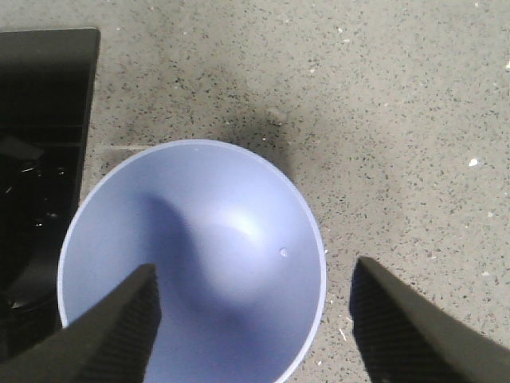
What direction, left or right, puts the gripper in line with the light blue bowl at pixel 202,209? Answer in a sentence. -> Pretty sure it's left.
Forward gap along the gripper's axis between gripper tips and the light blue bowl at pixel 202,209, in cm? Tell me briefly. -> Approx. 15.6cm.
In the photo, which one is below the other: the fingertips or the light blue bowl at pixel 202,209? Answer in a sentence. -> The fingertips appear below the light blue bowl at pixel 202,209 in the photo.
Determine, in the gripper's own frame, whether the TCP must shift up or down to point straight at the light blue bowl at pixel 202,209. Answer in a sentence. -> Go down.
